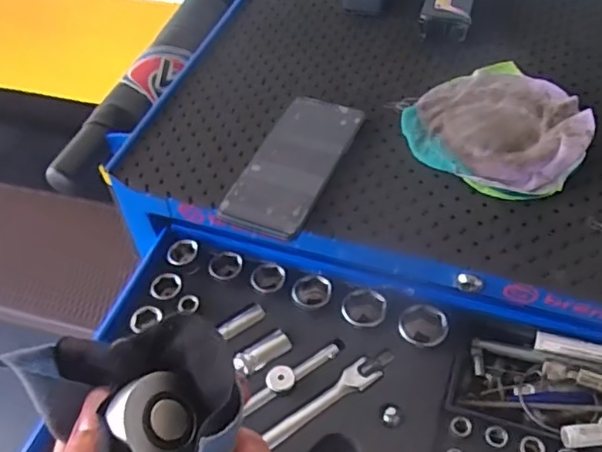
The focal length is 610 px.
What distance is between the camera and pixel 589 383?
0.465 metres

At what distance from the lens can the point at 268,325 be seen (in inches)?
21.13

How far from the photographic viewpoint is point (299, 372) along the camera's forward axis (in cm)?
50.4

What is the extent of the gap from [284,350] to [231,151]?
7.51 inches

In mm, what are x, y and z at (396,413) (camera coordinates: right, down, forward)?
(75, 148, 478)

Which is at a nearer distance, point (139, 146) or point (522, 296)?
point (522, 296)

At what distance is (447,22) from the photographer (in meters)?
0.642

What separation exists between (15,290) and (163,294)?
0.878 m

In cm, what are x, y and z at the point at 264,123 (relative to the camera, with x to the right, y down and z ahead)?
(-3.6, -10.0, 59.4)

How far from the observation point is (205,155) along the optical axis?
56.7cm

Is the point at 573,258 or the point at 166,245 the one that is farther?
the point at 166,245

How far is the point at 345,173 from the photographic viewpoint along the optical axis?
1.775ft

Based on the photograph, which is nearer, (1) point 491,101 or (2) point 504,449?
(2) point 504,449

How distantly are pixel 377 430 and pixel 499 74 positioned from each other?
36.1cm

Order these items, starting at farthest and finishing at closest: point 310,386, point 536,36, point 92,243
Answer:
point 92,243, point 536,36, point 310,386

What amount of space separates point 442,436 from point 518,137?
0.846 ft

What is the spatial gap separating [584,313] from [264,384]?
0.849ft

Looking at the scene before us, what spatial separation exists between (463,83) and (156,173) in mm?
308

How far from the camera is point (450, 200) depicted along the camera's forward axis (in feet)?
1.671

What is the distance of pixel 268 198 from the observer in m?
0.517

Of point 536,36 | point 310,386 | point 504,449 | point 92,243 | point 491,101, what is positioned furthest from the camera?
point 92,243

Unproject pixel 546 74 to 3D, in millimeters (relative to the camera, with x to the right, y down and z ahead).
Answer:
(245, -151, 606)

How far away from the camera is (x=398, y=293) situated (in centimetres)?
53.6
